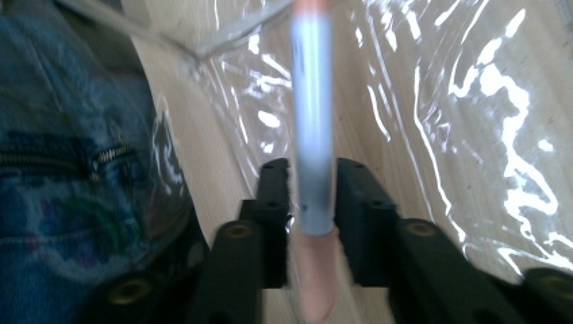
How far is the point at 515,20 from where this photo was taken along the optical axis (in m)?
0.15

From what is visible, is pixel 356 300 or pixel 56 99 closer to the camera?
pixel 356 300

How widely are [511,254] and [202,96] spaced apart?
20.5 cm

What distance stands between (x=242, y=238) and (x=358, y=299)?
141 millimetres

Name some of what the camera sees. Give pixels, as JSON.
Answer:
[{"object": "smooth blue pen", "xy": [311, 135]}]

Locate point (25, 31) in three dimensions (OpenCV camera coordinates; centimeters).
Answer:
(-21.9, -11.0, 24.6)

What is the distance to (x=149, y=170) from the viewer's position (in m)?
0.24

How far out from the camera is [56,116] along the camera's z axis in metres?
0.22

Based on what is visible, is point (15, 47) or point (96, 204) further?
point (15, 47)

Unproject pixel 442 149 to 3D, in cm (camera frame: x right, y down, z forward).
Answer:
(8.9, -0.7, 16.6)

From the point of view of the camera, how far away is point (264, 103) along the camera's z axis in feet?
0.59

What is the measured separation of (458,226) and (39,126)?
281 millimetres

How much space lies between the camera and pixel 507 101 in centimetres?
15.8

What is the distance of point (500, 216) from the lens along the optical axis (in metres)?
0.16

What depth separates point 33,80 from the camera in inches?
8.82

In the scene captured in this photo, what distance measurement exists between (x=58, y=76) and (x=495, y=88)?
308mm

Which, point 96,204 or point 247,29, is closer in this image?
point 247,29

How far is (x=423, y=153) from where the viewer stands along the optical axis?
0.551 feet
